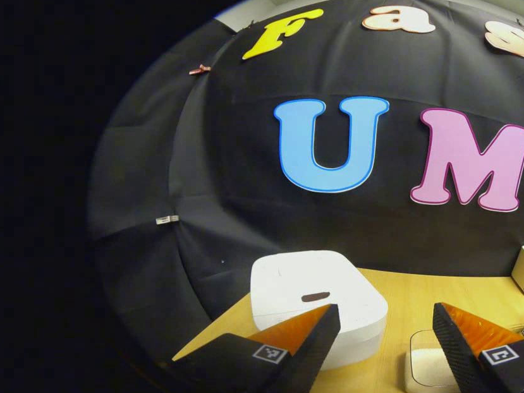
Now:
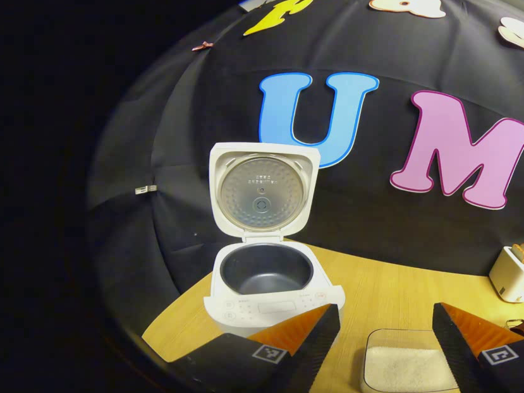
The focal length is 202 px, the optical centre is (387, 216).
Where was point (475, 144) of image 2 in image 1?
[483, 153]
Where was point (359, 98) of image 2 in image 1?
[373, 121]
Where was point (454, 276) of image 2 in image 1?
[479, 279]
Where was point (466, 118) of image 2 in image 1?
[472, 130]
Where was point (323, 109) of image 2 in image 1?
[340, 134]
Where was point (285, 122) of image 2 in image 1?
[305, 149]
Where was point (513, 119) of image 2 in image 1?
[514, 125]
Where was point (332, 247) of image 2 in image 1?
[361, 265]
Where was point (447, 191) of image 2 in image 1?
[464, 200]
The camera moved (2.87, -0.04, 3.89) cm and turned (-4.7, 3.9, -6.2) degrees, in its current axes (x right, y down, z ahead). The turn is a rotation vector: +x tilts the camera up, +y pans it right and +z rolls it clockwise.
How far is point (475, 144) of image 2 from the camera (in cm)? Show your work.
Match in image 1: (483, 153)
Lens distortion: too large to triangulate
Depth by eye ≈ 44.5 cm
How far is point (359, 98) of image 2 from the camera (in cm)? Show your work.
Match in image 1: (373, 121)
Lens distortion: too large to triangulate
Depth by eye ≈ 40.3 cm
